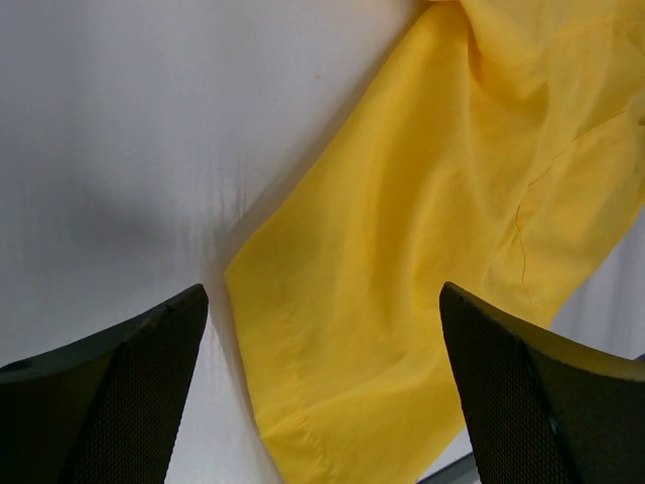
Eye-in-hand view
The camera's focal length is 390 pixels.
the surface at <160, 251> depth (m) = 0.156
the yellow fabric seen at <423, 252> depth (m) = 0.219
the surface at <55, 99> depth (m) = 0.129
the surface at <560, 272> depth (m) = 0.340
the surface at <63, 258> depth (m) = 0.137
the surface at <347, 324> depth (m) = 0.197
